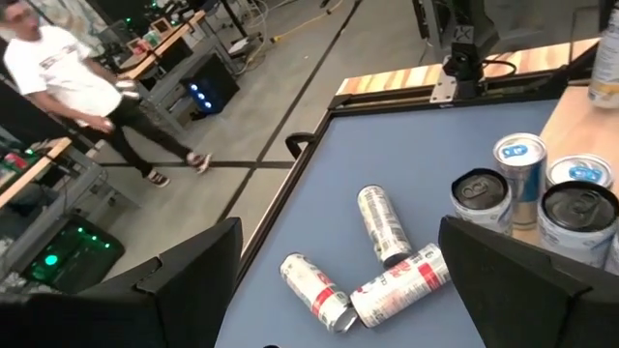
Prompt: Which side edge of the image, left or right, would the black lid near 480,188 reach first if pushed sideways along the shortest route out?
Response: right

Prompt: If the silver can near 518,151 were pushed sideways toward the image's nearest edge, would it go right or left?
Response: right

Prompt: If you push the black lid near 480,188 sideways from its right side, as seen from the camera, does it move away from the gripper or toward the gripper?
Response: toward the gripper

